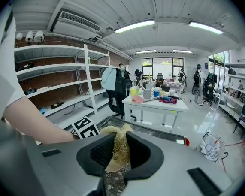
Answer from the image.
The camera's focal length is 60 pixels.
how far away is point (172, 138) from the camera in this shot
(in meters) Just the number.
0.298
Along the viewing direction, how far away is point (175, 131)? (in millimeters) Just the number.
462
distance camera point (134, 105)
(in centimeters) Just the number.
60.8
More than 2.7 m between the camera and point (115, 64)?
Yep
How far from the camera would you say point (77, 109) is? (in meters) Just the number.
1.766
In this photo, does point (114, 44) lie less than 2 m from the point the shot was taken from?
Nope
